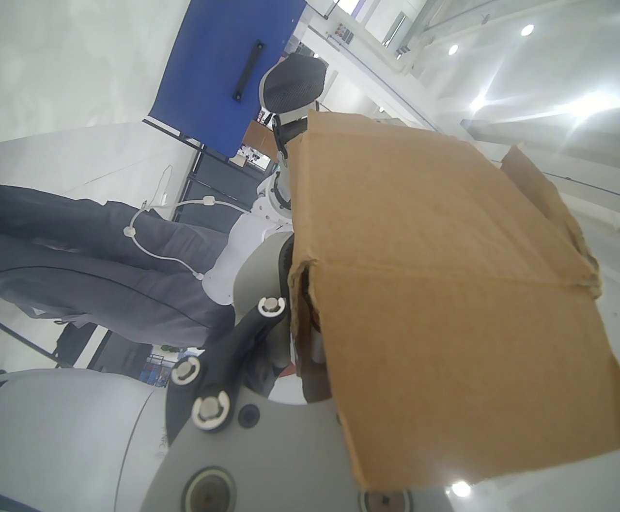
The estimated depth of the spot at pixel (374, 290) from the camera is 0.068 m.
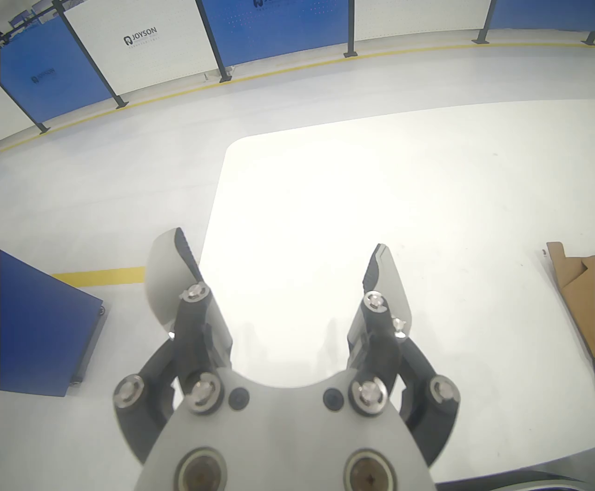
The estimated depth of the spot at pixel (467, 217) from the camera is 0.319 m.
